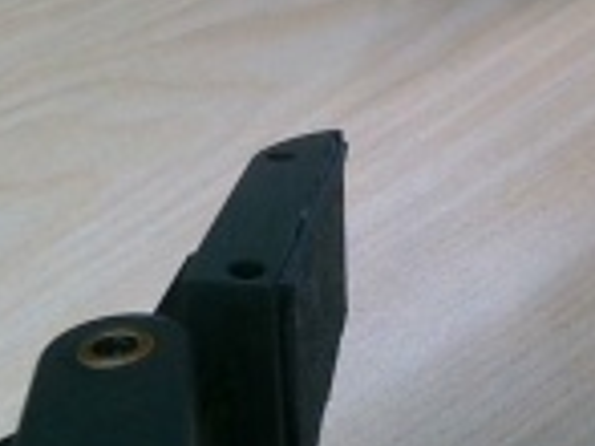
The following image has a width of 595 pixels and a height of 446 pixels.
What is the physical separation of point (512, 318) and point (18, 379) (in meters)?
0.084

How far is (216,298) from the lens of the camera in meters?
0.080

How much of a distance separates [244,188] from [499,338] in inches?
2.66

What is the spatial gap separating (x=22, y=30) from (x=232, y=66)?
0.049 meters

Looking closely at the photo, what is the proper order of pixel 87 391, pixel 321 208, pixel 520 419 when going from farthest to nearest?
pixel 520 419
pixel 321 208
pixel 87 391

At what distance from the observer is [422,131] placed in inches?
6.92

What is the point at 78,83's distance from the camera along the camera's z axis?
195 millimetres

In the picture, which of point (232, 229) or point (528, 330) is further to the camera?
point (528, 330)

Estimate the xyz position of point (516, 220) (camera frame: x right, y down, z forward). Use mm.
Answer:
(41, 0, 161)

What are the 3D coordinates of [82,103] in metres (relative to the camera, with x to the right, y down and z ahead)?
(-0.043, -0.025, 0.191)

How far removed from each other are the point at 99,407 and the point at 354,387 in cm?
8.2

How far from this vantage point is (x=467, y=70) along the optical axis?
0.184 metres

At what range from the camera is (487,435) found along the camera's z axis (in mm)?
138

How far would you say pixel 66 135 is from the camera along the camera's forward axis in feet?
0.613

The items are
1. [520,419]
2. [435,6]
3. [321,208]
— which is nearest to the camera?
[321,208]

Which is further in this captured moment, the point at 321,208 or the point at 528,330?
the point at 528,330

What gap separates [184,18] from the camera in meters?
0.203

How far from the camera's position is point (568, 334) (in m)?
0.146

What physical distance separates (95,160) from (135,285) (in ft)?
0.104

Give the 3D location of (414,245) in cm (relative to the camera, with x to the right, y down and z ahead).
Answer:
(2.2, 0.4, 16.1)

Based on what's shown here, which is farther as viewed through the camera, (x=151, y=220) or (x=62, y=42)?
(x=62, y=42)

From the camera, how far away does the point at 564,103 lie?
0.175 meters
